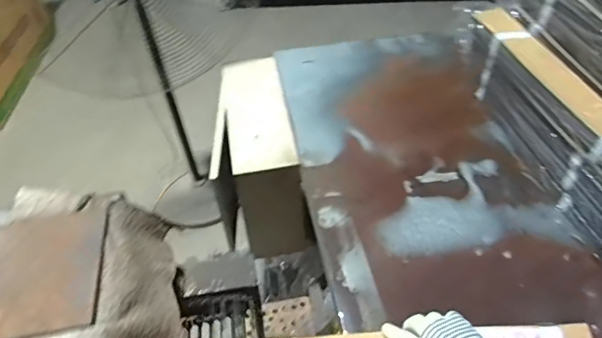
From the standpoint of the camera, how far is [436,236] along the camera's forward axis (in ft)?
3.293

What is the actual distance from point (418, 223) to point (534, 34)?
0.565 meters

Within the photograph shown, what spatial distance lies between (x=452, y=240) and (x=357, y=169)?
27.9 centimetres

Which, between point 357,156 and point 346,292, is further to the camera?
point 357,156

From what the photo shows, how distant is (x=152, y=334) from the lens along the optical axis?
68.6 cm

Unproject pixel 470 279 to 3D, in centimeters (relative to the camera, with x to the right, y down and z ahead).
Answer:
(34.1, 22.3, 93.3)

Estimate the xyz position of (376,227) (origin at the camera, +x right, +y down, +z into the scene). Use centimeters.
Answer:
(16.6, 12.7, 101.7)

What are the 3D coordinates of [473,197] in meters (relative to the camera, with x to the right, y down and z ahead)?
(0.401, 0.067, 1.079)

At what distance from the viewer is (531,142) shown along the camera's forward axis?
110.1 cm

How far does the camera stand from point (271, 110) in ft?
4.433

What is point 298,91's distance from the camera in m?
1.374

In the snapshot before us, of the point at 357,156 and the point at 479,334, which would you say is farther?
the point at 357,156

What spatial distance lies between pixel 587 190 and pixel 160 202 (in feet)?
5.482

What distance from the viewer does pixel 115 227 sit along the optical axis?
74.4 cm

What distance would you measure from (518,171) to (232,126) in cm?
75.7

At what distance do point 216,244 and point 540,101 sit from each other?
4.321ft

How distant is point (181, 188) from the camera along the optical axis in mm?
2045

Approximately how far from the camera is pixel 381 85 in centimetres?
132.9

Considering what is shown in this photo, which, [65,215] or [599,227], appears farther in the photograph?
[599,227]

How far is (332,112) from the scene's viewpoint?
1.262 m

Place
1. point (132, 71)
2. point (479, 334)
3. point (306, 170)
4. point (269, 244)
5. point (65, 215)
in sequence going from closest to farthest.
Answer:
point (479, 334) < point (65, 215) < point (306, 170) < point (269, 244) < point (132, 71)

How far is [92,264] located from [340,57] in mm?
1023

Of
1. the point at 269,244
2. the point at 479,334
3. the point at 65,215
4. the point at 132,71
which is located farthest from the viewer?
the point at 132,71
